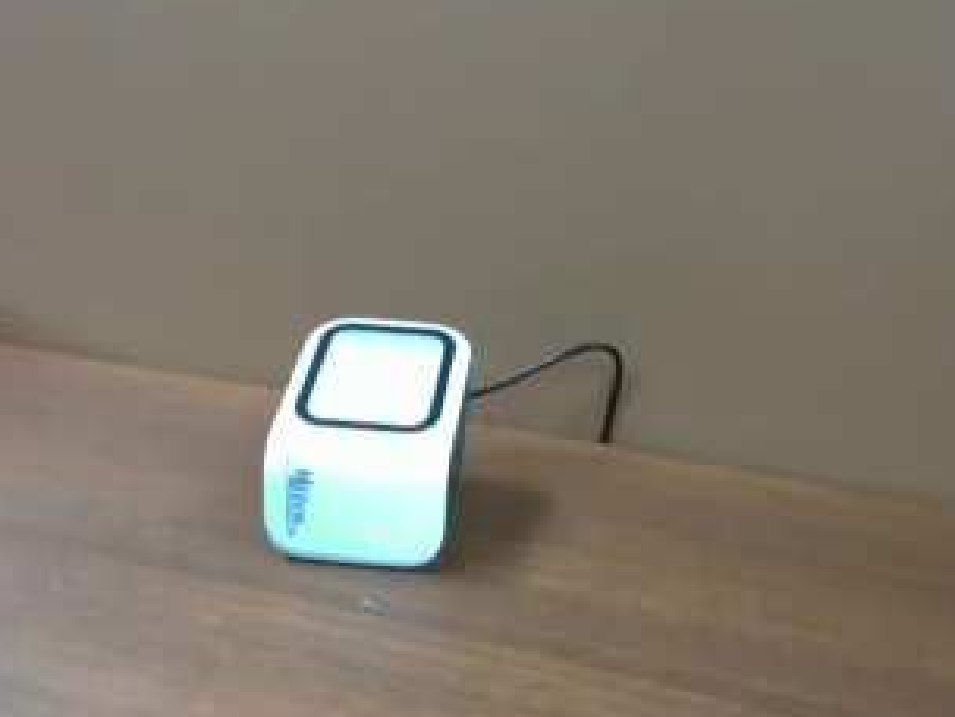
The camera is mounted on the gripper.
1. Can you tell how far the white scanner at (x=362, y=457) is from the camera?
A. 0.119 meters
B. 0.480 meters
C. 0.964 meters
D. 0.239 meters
B. 0.480 meters
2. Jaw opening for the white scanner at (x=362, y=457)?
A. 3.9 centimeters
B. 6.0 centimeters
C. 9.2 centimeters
C. 9.2 centimeters
